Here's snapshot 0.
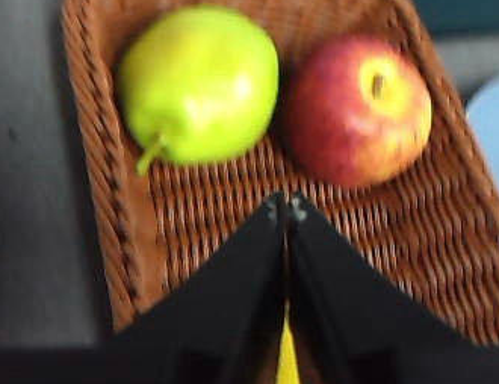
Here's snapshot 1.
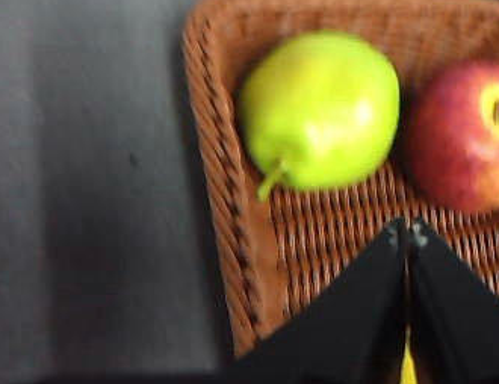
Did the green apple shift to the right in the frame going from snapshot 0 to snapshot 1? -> yes
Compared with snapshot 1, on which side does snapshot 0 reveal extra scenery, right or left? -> right
